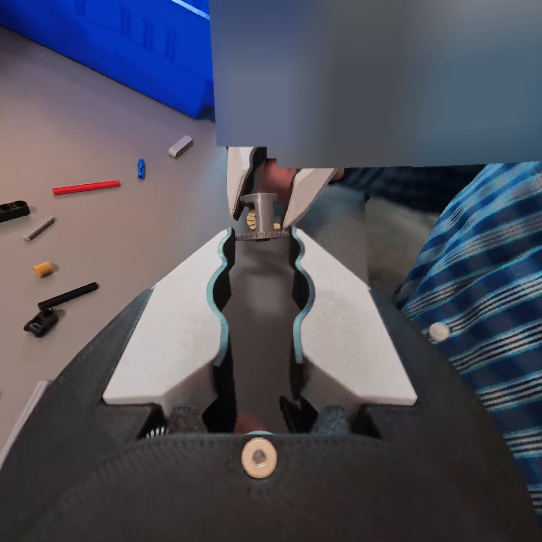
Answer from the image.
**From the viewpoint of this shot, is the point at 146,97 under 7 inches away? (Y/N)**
N

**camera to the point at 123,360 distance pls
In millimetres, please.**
Its depth is about 70 millimetres.

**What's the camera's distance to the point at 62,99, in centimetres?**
It's roughly 26.4 centimetres from the lens.

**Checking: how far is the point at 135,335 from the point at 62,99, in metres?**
Looks like 0.313 metres.

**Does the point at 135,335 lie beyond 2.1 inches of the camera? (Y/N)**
Y

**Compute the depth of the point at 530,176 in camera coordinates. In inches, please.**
About 6.8 inches.

